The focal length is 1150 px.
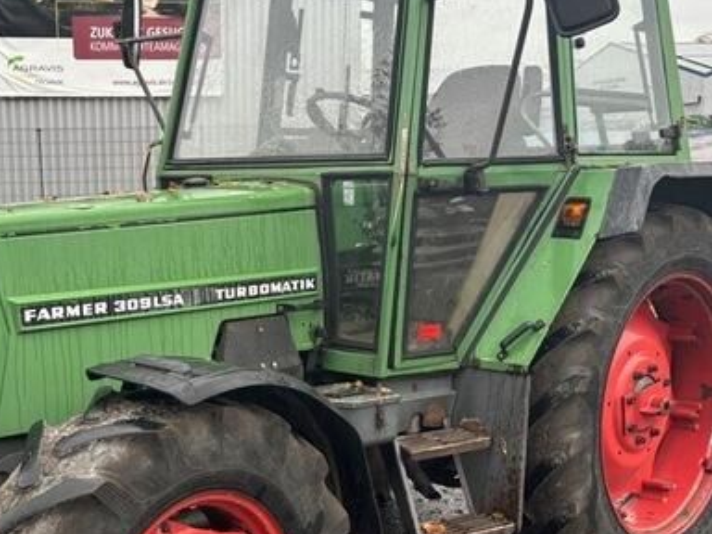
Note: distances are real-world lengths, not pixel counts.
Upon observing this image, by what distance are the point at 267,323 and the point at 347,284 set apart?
13.1 inches

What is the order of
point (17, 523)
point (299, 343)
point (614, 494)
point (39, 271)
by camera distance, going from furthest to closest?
point (614, 494) > point (299, 343) > point (39, 271) > point (17, 523)

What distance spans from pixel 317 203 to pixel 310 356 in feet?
1.86

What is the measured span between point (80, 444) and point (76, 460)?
0.05 metres

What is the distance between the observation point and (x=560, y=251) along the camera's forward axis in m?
4.44

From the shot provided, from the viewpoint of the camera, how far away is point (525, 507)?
434cm

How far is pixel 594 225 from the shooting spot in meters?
4.44

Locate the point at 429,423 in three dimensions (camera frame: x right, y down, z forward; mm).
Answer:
(267, 580, 4294)

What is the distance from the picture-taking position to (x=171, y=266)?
12.4 ft

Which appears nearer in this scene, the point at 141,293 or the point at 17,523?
the point at 17,523

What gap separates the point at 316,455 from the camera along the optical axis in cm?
334

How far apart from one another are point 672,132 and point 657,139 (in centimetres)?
13

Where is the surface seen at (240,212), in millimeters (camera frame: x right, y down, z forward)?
(-395, -186, 3914)

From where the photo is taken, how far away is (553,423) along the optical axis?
14.0 feet

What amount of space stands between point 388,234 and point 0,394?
4.67ft

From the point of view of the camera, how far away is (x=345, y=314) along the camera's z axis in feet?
13.7

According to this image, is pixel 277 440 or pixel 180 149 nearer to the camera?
pixel 277 440

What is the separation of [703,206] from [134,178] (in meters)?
14.7

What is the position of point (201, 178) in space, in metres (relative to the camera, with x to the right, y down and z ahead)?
(-0.60, -0.34, 4.42)

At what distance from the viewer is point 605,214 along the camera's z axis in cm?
448

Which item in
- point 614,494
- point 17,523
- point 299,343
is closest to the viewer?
point 17,523

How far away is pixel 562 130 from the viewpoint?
15.0ft

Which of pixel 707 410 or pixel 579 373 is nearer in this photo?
pixel 579 373
